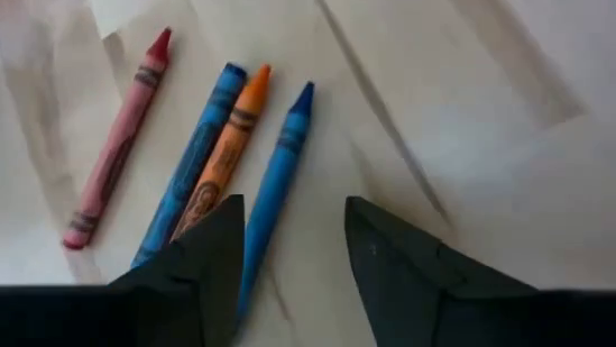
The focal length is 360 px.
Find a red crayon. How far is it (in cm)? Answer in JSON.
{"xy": [139, 96], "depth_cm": 13.8}
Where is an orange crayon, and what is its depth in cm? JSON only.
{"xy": [249, 106], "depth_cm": 12.0}
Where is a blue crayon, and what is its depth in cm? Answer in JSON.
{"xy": [231, 81], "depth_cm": 12.3}
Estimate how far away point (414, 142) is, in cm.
10.7
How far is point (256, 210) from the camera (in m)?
0.116
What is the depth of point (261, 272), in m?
0.117
